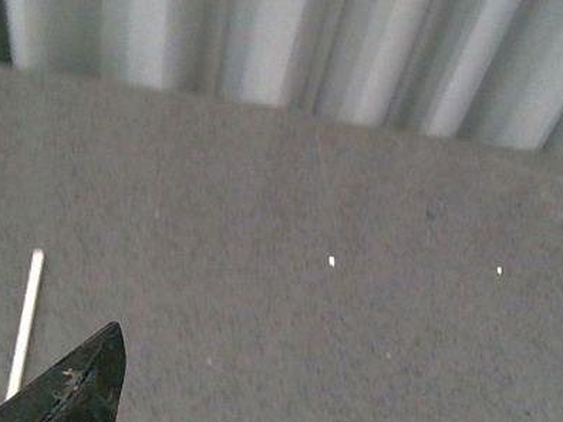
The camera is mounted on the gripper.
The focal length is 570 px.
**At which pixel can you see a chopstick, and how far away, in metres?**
<24, 321>, 0.368 m

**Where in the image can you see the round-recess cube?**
Not found

